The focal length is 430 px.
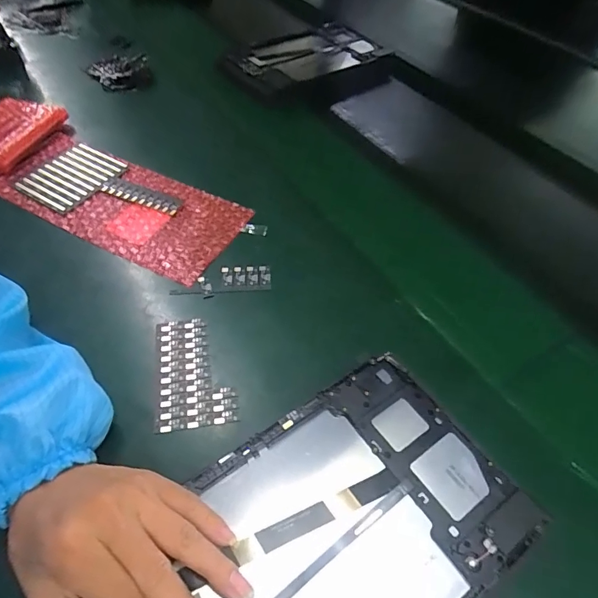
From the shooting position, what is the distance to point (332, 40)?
0.703m

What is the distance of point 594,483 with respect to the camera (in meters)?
0.301

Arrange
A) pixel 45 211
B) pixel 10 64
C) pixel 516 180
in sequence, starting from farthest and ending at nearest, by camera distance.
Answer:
pixel 10 64 → pixel 516 180 → pixel 45 211

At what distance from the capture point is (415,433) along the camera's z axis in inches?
11.54

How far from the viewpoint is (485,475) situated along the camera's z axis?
28.0 centimetres

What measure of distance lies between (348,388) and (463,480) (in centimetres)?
9.3

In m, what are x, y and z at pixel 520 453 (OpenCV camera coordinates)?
(0.159, 0.112, 0.314)

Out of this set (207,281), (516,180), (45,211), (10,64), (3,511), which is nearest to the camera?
(3,511)

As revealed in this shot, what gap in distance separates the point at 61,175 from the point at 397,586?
51.8 cm

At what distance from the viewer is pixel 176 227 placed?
435 millimetres

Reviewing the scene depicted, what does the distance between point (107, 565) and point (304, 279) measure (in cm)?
28.8

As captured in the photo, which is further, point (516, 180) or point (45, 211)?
point (516, 180)

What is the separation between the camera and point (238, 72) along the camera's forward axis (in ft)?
2.057

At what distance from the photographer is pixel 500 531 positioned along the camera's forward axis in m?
0.259

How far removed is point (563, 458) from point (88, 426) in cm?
33.0

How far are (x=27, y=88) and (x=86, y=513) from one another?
0.666 m

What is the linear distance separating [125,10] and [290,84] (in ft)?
1.650

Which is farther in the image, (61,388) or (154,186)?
(154,186)

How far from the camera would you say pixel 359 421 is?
29.7 cm

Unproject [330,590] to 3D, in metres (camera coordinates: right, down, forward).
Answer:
(0.023, 0.212, 0.314)

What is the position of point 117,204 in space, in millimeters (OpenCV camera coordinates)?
(-192, -100, 456)

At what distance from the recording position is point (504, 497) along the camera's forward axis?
10.71 inches

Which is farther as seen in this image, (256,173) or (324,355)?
(256,173)
